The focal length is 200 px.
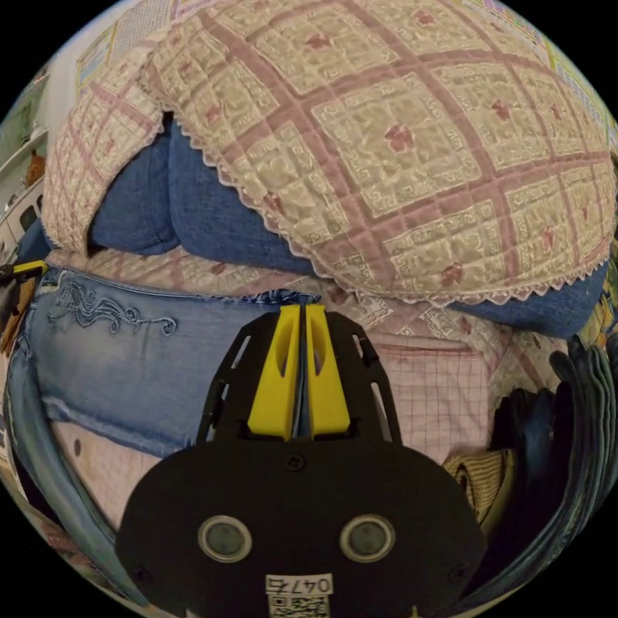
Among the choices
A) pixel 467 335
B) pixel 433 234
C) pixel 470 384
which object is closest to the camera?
pixel 433 234

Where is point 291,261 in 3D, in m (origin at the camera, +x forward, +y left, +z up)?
(0.232, 0.021, 0.057)

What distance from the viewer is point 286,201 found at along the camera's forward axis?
17.3 centimetres

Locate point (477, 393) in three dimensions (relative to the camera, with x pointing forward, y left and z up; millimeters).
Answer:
(178, -205, -102)

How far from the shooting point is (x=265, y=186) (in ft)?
0.554

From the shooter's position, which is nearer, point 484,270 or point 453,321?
point 484,270

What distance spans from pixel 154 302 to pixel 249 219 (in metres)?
0.203

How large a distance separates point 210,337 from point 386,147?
26.9 centimetres

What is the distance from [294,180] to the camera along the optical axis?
161 millimetres

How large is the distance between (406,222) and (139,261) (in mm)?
466

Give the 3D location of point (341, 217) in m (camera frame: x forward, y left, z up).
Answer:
(0.170, -0.029, 0.083)

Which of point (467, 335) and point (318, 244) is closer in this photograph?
point (318, 244)

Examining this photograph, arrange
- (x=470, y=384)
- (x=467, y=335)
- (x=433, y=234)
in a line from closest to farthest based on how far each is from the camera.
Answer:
(x=433, y=234), (x=470, y=384), (x=467, y=335)

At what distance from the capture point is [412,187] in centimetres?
13.9

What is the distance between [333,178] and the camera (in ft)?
0.501

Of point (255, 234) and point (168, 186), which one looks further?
point (168, 186)

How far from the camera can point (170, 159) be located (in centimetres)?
21.4

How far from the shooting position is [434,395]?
0.187m

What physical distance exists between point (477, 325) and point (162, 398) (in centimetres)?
43.7

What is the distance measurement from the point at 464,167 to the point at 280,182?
0.170 meters

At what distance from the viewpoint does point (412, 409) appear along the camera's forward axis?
182mm

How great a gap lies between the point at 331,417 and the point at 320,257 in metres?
0.168

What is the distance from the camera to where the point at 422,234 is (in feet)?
0.518
